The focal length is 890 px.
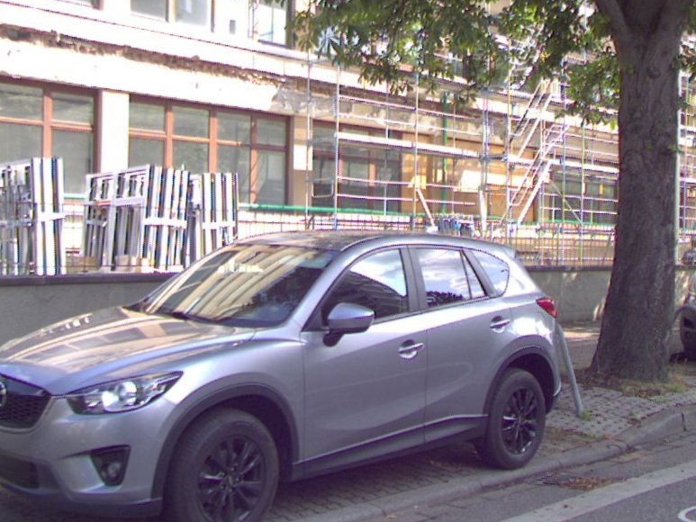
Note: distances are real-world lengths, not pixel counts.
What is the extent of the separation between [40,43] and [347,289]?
1490cm

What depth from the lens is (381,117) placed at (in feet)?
85.3

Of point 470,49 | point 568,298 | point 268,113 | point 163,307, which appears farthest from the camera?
point 268,113

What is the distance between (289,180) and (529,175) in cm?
1134

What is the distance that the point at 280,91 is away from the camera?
23.3m

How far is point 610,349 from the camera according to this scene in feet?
31.0

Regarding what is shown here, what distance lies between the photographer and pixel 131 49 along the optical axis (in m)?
20.1

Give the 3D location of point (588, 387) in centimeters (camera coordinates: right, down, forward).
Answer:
(234, 119, 914)

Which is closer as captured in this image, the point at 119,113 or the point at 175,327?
the point at 175,327

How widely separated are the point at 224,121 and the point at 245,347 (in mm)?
19625

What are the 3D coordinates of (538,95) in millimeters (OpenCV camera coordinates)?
(5796, -4891, 28086)

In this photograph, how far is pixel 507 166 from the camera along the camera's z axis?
30.7m

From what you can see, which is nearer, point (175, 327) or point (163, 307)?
point (175, 327)

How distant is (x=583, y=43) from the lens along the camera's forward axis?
11800mm

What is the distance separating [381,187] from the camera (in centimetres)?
2529

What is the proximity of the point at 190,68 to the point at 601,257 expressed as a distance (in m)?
19.5

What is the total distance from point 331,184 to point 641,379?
16501 millimetres

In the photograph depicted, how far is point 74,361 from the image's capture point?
4423 millimetres

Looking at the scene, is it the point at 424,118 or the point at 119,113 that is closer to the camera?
the point at 119,113

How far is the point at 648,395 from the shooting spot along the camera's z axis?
8.86 m

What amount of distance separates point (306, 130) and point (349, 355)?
1909 centimetres

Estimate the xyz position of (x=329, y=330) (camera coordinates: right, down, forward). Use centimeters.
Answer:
(-11, 38, 511)

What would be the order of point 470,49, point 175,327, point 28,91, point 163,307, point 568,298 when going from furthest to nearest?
1. point 28,91
2. point 568,298
3. point 470,49
4. point 163,307
5. point 175,327
